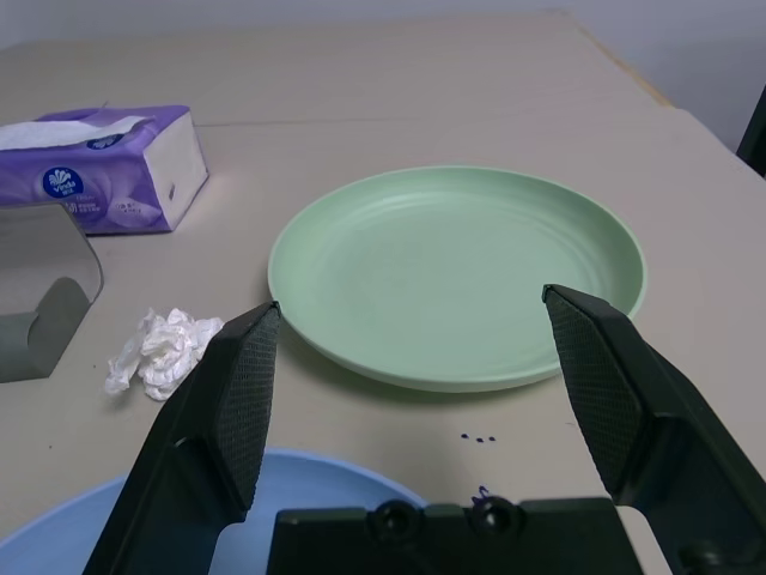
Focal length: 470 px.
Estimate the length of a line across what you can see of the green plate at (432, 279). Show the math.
Actual size ≈ 18.2 cm
Endpoints: (268, 279), (645, 279)
Size in the image = 645 - 268 = 377 px
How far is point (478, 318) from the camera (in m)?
0.238
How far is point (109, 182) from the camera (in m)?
0.304
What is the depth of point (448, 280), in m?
0.262
